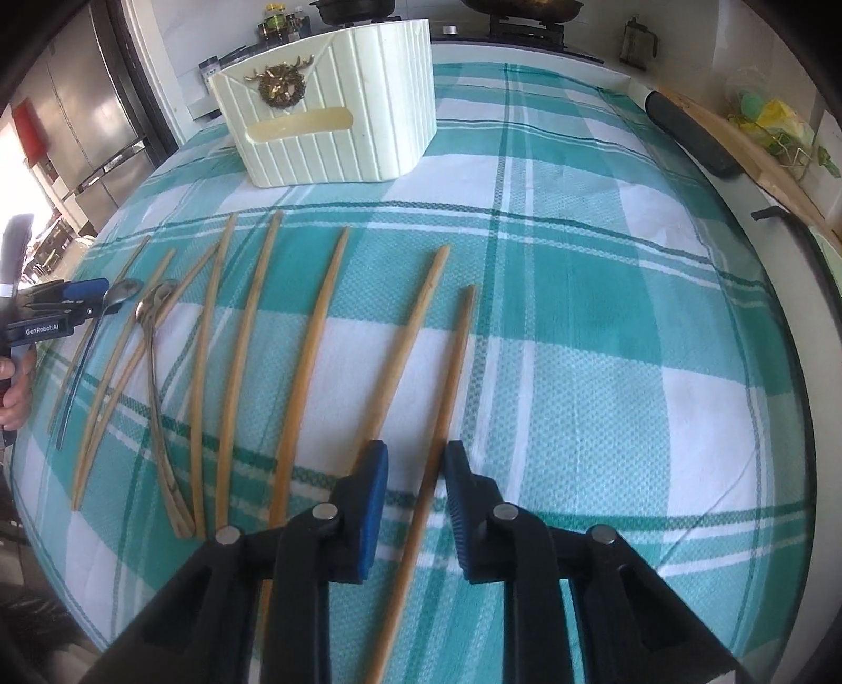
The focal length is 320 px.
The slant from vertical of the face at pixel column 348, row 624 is 90°.
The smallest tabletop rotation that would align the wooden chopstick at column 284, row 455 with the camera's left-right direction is 82°.
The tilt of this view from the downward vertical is 31°.
